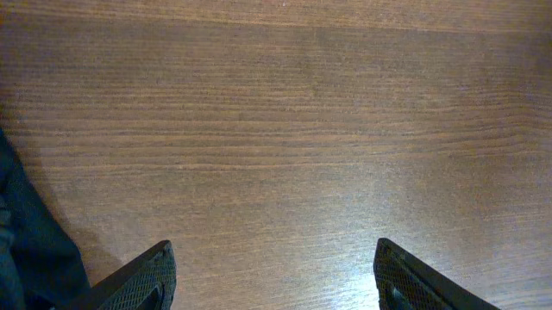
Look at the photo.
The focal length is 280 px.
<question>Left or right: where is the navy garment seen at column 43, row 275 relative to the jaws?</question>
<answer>left</answer>
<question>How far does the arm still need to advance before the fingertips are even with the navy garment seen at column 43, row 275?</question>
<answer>5.0cm</answer>
